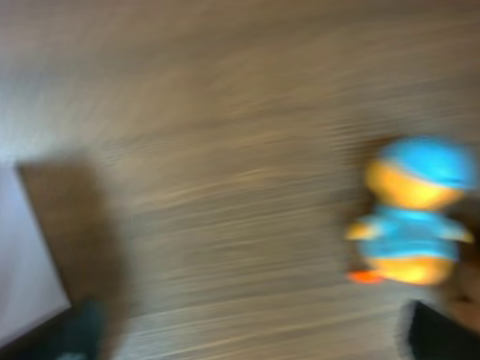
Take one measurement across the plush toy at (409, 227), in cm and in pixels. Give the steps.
Real span ~ 9.8 cm
Opposite edges: (404, 281), (419, 137)
Apparent span = sqrt((419 - 404)**2 + (281 - 137)**2) = 145 px
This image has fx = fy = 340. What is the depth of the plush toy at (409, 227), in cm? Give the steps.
Depth = focal length * real span / apparent span = 340 * 9.8 / 145 = 23.0 cm
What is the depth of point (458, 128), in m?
0.260
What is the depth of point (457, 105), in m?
0.258
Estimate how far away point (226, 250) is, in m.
0.263
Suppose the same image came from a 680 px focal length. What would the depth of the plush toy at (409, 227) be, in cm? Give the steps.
Depth = focal length * real span / apparent span = 680 * 9.8 / 145 = 46.0 cm
